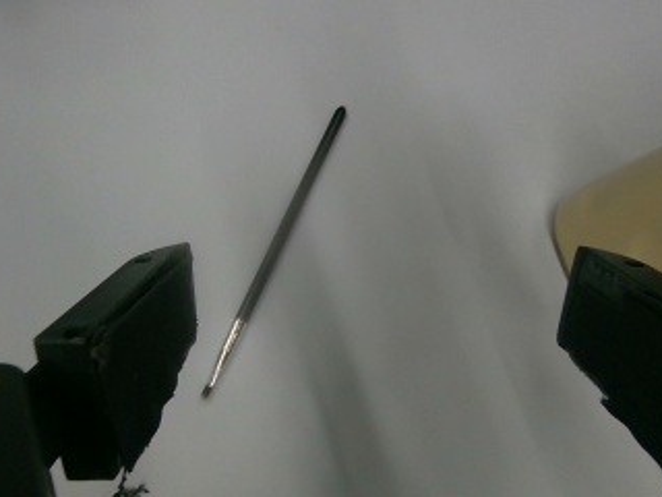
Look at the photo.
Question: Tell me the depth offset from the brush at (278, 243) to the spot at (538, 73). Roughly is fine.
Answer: about 4 cm

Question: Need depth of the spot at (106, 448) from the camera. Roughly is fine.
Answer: about 7 cm

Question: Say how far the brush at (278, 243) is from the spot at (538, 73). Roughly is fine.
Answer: about 17 cm

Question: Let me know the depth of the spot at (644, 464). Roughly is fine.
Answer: about 21 cm

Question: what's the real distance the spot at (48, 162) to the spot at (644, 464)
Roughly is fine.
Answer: about 31 cm

